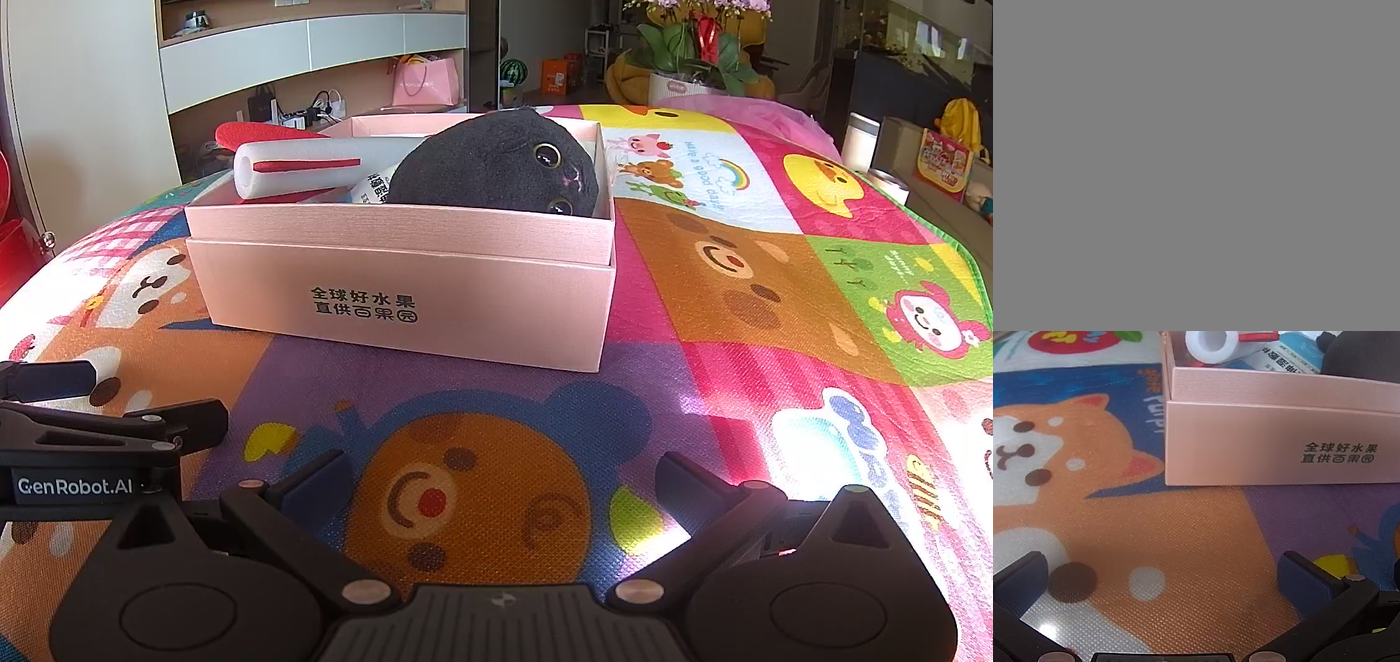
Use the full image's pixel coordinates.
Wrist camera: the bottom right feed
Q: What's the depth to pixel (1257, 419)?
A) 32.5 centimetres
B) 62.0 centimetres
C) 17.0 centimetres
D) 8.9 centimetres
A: C
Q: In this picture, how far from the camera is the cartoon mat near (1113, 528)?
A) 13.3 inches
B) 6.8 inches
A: B
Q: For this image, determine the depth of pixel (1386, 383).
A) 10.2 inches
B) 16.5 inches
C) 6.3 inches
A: C
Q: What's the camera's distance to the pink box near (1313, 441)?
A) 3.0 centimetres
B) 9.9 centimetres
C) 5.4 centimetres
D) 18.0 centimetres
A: D
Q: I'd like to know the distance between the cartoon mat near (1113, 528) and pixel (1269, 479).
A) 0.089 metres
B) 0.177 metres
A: A
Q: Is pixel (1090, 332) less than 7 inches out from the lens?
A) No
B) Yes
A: A
